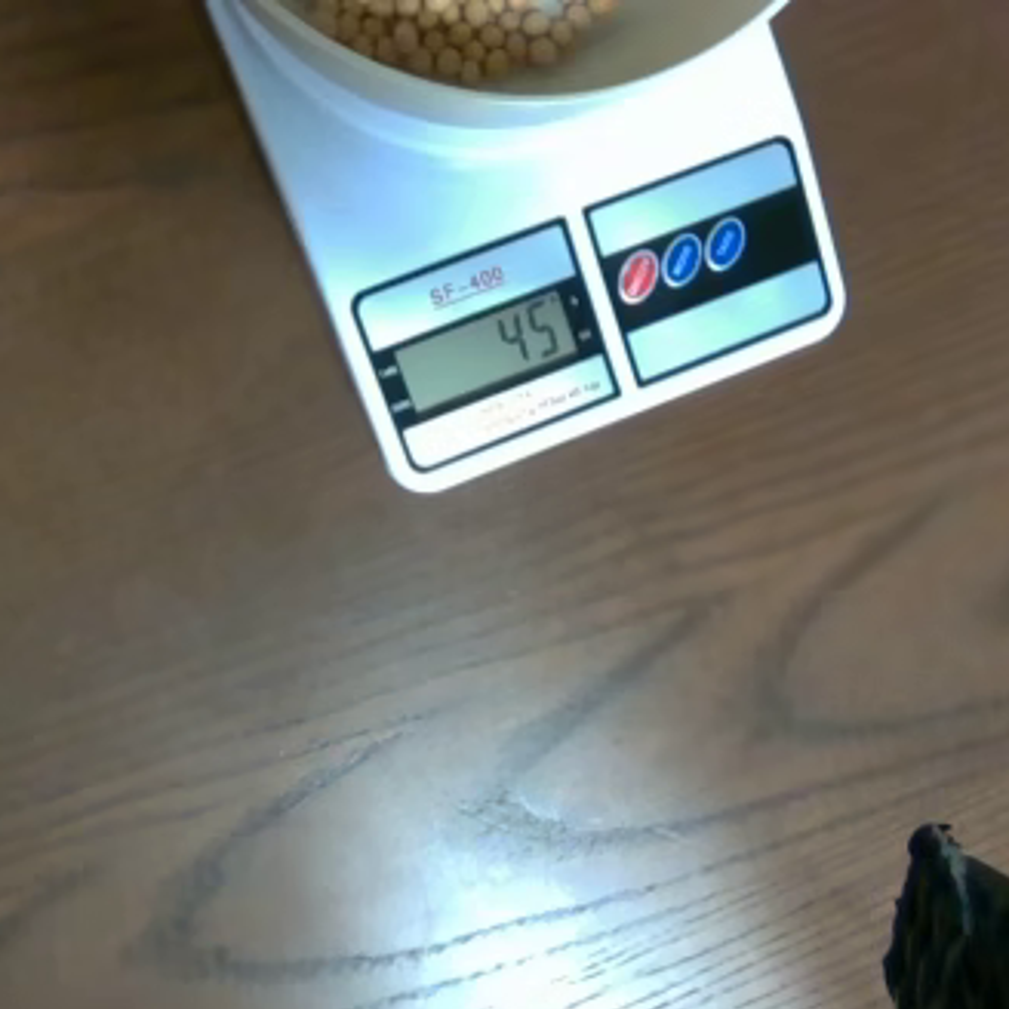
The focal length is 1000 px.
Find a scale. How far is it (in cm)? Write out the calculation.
Position in the image: (573, 263)
Endpoints: (307, 253), (783, 68)
Span in pixels = sqrt((783 - 307)**2 + (253 - 68)**2) = 511 px
Actual span ~ 15.0 cm
Distance = focal length * actual span / span in pixels = 1000 * 15.0 / 511 = 29.4 cm
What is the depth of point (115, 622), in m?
0.303
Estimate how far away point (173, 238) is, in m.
0.296
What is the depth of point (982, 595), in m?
0.335
